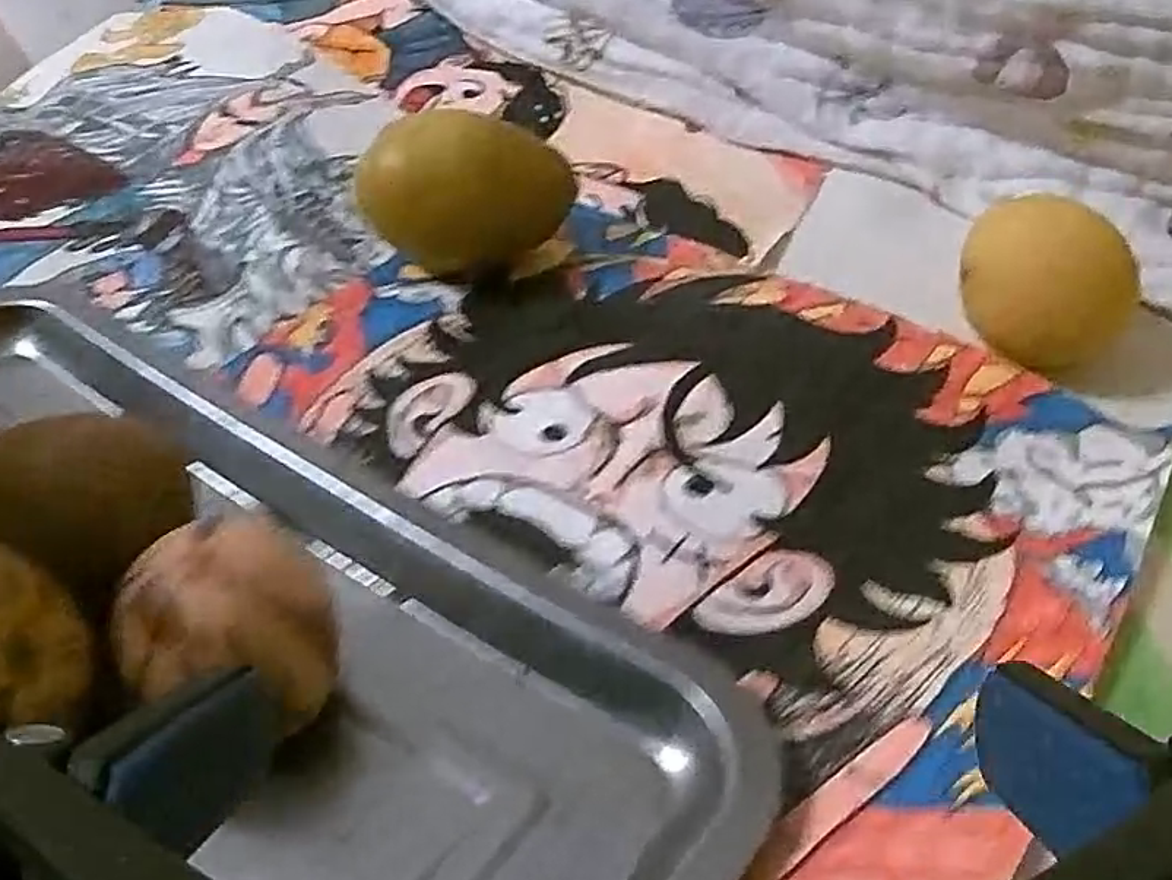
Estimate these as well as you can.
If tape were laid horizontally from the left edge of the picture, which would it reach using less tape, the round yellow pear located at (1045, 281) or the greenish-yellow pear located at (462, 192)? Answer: The greenish-yellow pear
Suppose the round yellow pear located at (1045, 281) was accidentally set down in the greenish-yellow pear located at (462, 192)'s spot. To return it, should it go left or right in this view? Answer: Right
